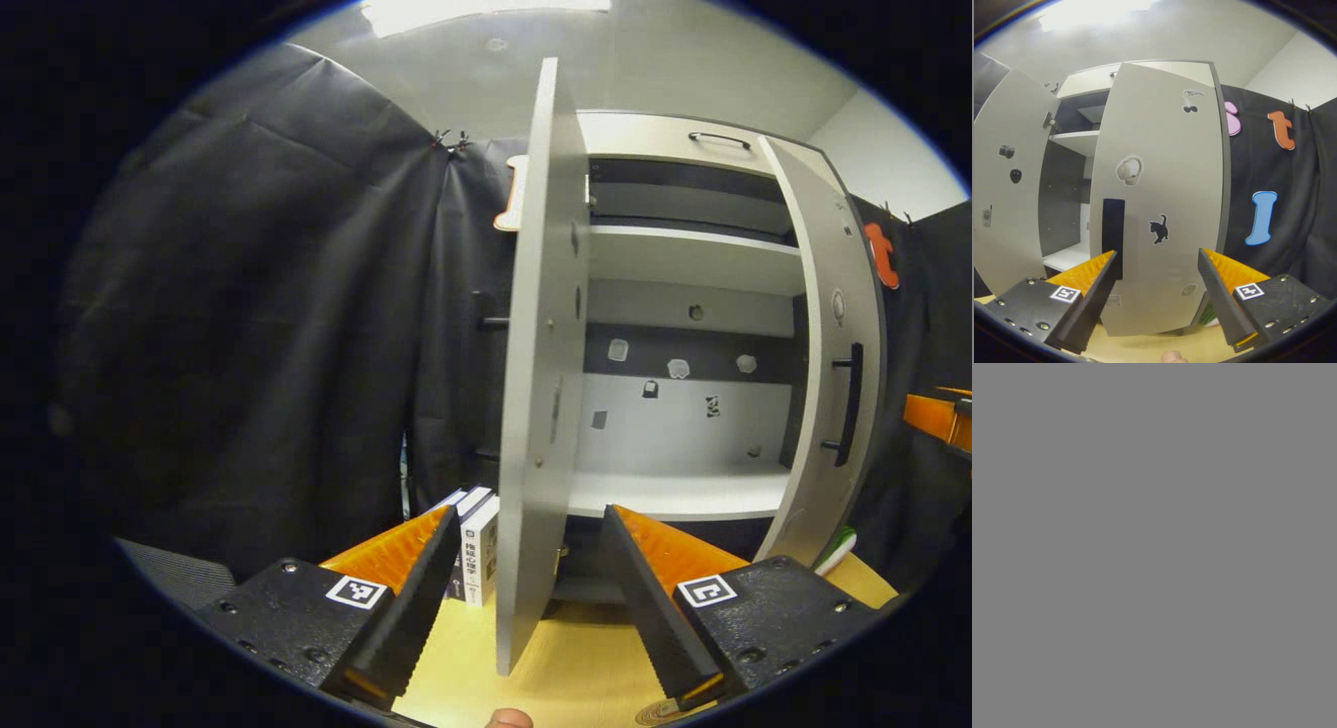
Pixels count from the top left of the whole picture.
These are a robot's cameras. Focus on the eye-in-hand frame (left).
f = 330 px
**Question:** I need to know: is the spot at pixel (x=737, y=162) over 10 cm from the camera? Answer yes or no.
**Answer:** Yes

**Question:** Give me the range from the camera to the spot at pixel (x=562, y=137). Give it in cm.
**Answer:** Around 20.5 cm.

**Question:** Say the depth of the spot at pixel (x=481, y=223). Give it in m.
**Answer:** It's about 0.818 m away.

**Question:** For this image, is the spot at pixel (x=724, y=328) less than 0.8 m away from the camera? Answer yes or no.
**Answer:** Yes

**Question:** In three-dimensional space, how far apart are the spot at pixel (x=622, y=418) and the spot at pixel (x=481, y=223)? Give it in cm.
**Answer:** Best guess: 67.6 cm.

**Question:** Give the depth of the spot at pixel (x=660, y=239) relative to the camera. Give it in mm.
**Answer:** 395 mm from the camera.

